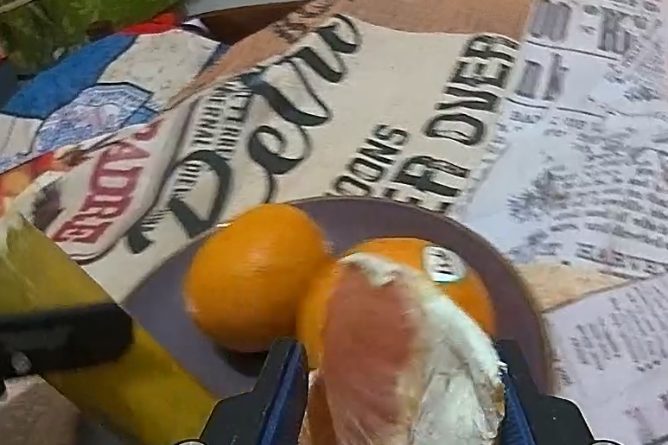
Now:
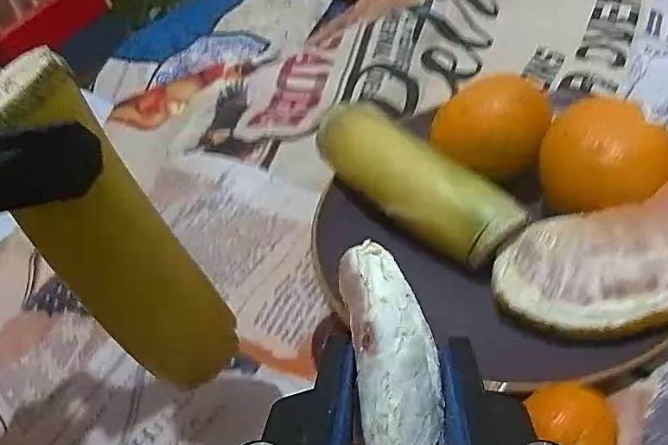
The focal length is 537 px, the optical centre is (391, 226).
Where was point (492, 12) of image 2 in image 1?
[337, 76]
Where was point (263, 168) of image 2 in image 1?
hidden
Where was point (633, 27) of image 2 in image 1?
[499, 87]
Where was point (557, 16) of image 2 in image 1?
[411, 79]
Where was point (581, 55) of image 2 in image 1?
[429, 130]
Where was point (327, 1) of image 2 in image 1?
[213, 45]
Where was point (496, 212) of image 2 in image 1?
hidden
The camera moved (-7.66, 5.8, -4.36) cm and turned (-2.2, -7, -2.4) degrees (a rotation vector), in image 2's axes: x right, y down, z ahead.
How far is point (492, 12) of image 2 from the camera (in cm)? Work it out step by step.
In image 1: (337, 76)
Lens distortion: too large to triangulate
Depth by eye ≈ 44.4 cm
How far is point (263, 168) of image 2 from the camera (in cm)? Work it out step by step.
In image 1: hidden, so can't triangulate
Depth by eye ≈ 31.0 cm
